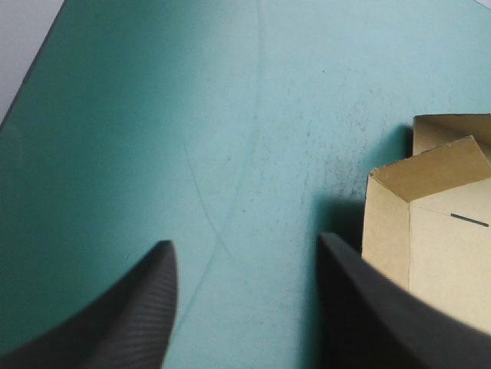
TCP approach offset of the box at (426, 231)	27.1 cm
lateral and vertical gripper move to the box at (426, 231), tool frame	20.7 cm to the right, then 14.8 cm down
